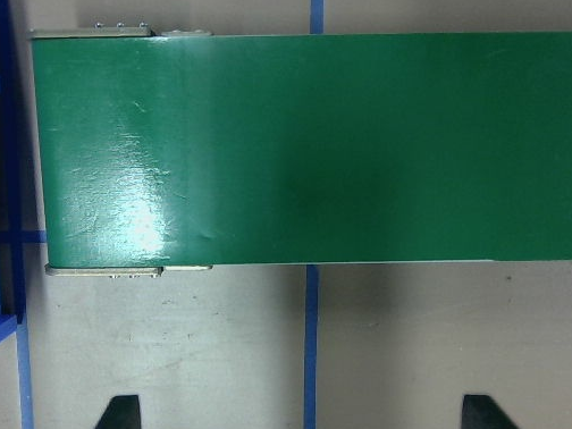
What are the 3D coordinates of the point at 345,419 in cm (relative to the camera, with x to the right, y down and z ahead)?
(5.1, 17.6, 45.7)

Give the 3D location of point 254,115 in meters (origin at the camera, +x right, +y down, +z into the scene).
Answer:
(-0.021, -0.067, 0.357)

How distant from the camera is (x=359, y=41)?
354 millimetres

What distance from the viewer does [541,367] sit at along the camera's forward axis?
0.455 metres

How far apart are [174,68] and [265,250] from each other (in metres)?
0.136

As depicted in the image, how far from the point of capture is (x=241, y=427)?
1.496ft

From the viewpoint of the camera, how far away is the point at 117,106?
353mm

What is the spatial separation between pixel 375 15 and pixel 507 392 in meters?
0.331

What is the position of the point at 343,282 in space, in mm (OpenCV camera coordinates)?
(47, 56, 439)

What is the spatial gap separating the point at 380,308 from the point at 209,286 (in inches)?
5.64

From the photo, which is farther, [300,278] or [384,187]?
[300,278]

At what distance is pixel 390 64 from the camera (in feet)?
1.167

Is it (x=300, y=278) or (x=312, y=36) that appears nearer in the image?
(x=312, y=36)

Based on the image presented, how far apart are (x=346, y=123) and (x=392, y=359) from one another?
0.211 metres

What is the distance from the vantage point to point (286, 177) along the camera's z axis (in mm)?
362

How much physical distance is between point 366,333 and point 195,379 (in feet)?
0.490

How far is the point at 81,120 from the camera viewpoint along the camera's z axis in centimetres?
35.3

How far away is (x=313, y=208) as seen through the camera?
36.4cm

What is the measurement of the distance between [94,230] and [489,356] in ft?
1.100

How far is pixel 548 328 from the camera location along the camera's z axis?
0.450 meters

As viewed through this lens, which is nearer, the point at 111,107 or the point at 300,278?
the point at 111,107
